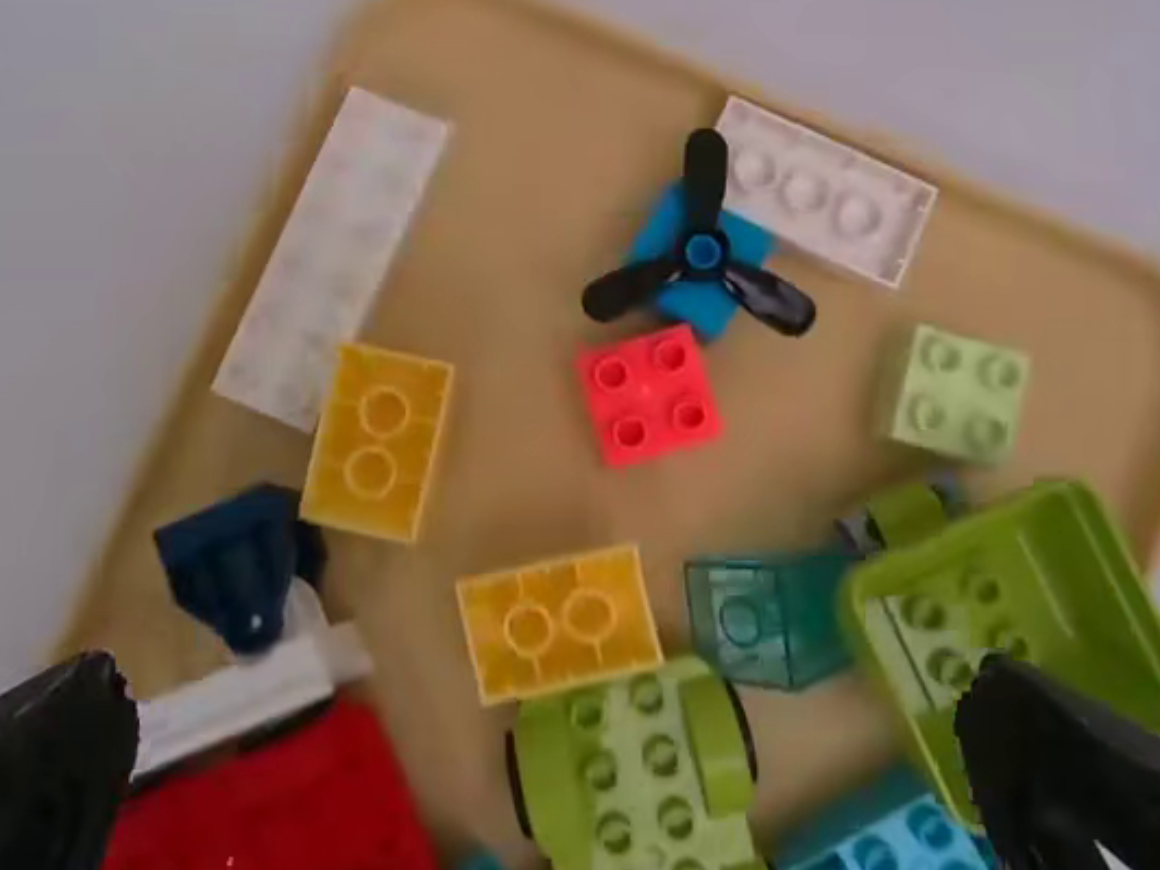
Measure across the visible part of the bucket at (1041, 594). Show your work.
True size ≈ 6.6 cm
Opposite edges: (893, 706), (1150, 591)
Size in pixels = √((1150 − 893)² + (706 − 591)²) = 282 px
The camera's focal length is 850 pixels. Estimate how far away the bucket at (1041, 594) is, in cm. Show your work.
Depth = focal length × true size / size in pixels = 850 × 6.6 / 282 = 19.9 cm
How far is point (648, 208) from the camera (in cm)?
25.2
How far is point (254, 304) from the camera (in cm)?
24.0
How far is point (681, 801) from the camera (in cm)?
21.5
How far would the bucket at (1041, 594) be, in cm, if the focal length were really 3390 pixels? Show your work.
Depth = focal length × true size / size in pixels = 3390 × 6.6 / 282 = 79.3 cm
